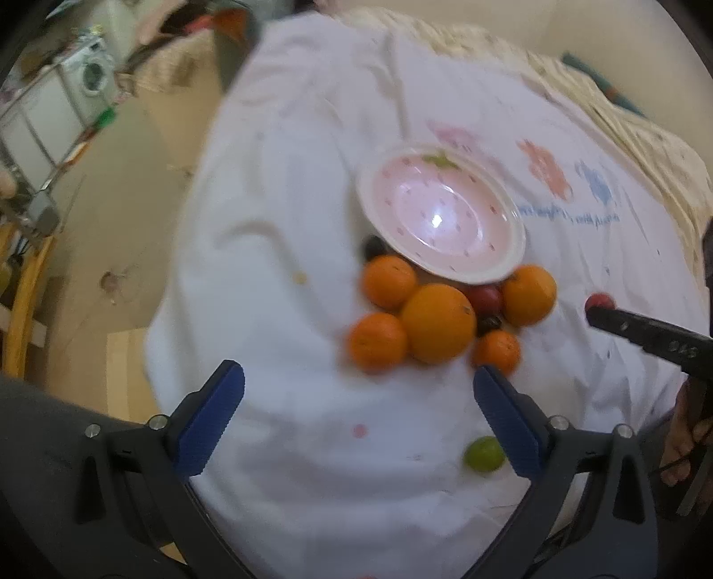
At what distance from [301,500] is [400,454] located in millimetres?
78

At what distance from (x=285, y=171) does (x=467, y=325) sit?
222 mm

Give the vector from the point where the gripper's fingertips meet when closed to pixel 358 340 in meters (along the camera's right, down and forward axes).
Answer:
(0.000, 0.003, 0.058)

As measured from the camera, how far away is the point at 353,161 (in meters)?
0.29

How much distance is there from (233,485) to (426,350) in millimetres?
175

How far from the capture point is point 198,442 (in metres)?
0.06

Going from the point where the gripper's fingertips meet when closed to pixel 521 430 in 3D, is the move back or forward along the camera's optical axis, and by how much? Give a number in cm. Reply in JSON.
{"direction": "back", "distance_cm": 6.6}

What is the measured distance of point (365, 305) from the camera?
0.746ft

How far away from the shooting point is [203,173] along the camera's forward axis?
11.04 inches

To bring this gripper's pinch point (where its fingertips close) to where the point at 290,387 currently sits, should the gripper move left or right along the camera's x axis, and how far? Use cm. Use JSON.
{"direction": "left", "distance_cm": 4.7}

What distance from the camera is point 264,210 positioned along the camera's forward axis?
228 millimetres

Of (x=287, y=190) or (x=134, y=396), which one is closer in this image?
(x=287, y=190)

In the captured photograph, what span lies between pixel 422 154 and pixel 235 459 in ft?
1.22

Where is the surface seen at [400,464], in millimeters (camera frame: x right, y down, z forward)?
(30, 126, 163)

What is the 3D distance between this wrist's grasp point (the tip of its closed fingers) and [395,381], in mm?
83

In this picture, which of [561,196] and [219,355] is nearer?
[219,355]

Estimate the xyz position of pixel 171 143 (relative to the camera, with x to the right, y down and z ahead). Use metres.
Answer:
(-0.614, -0.468, 0.659)

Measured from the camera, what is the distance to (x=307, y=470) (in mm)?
152

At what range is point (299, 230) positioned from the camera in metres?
0.23

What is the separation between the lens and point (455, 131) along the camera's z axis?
36.8 cm

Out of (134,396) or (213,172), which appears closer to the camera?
(213,172)

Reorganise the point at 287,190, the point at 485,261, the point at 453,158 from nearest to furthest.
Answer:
the point at 287,190
the point at 485,261
the point at 453,158

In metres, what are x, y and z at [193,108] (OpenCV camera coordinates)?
(-0.474, -0.508, 0.559)

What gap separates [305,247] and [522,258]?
24.1cm

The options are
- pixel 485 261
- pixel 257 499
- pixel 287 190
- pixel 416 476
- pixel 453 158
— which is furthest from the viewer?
pixel 453 158

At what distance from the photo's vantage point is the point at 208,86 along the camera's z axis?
502 millimetres

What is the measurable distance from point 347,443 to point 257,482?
7.1 cm
